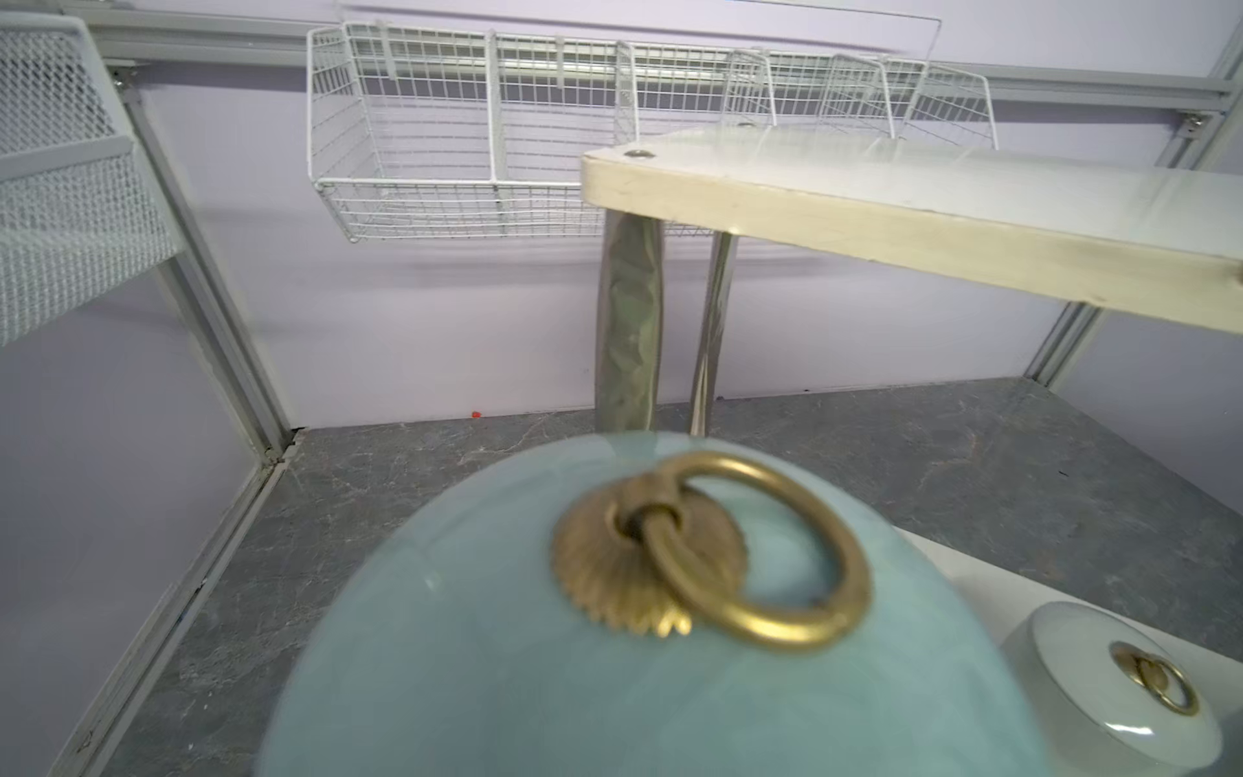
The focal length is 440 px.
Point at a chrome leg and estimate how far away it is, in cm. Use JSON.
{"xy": [628, 309], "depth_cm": 19.5}
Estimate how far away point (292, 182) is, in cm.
43.5
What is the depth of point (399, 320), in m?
0.522
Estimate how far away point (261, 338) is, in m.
0.501
